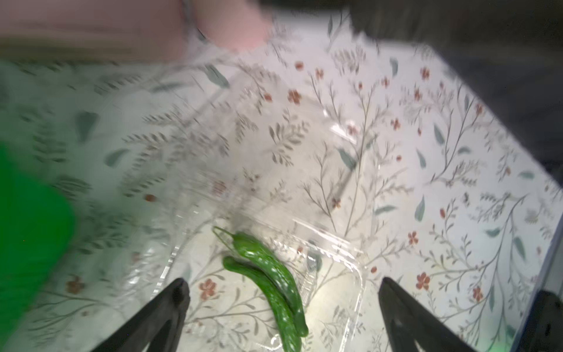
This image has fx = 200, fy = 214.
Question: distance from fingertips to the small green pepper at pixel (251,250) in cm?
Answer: 9.3 centimeters

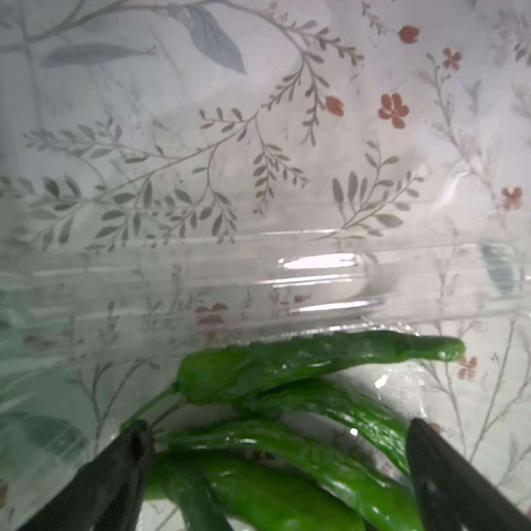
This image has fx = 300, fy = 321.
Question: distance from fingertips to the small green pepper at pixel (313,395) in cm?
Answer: 3.2 centimeters

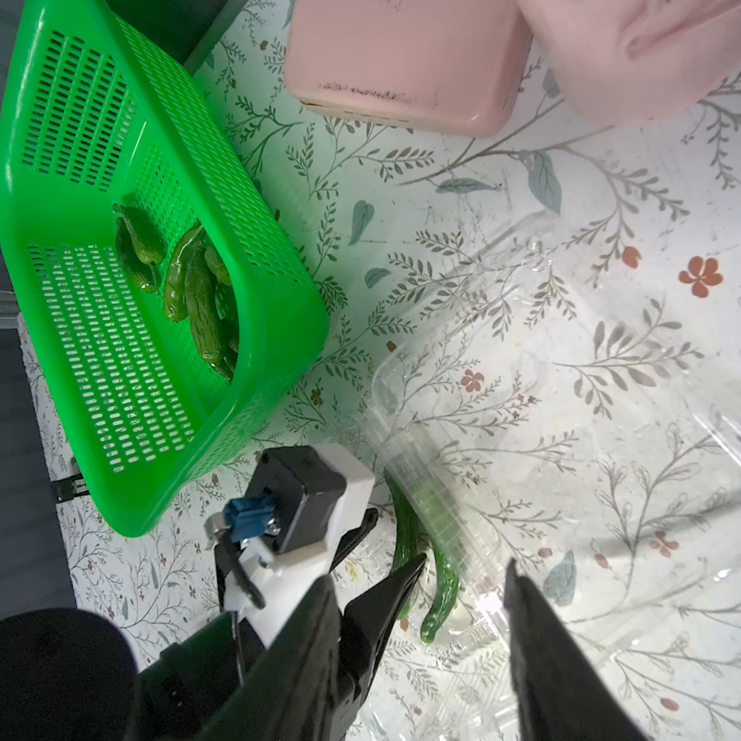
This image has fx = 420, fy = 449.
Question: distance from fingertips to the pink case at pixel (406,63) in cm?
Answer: 25.1 centimeters

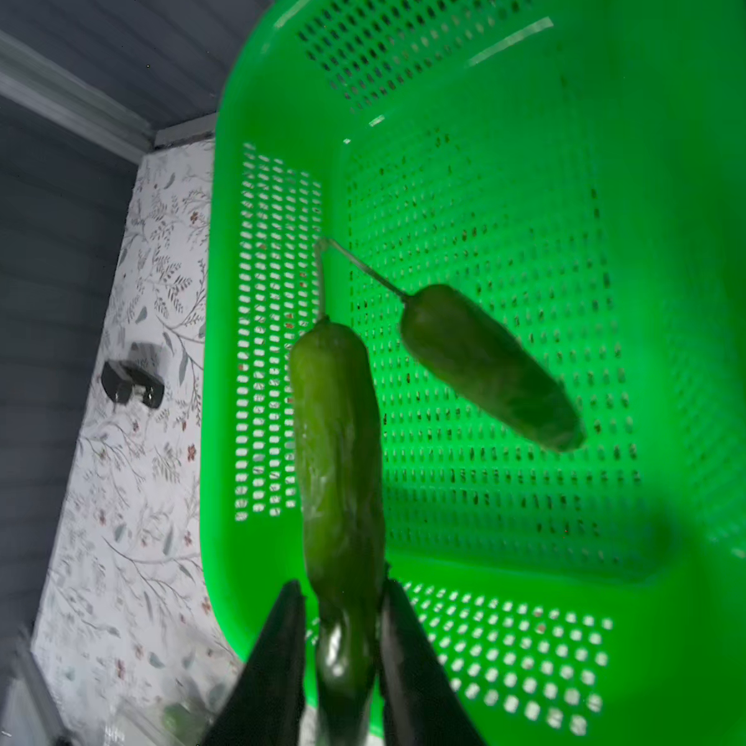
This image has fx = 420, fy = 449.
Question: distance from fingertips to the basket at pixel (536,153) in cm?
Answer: 25.4 centimeters

